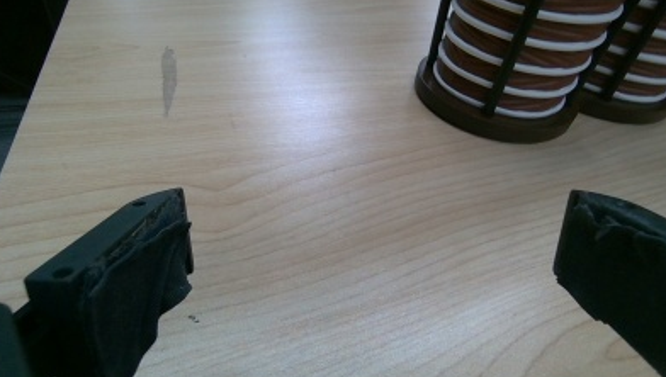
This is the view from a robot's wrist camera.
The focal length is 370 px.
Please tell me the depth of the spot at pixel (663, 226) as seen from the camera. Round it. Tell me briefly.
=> The camera sees the spot at pixel (663, 226) at a depth of 3 inches.
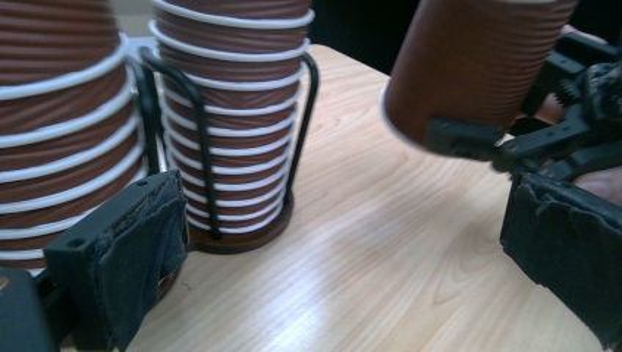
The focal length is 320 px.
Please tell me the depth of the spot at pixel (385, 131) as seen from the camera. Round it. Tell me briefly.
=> The camera sees the spot at pixel (385, 131) at a depth of 16 inches.
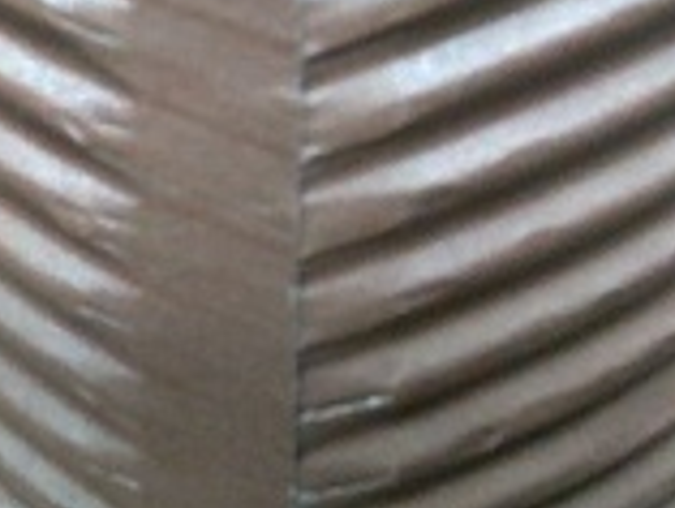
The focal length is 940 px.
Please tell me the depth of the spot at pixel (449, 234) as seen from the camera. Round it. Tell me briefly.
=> The camera sees the spot at pixel (449, 234) at a depth of 2 inches.
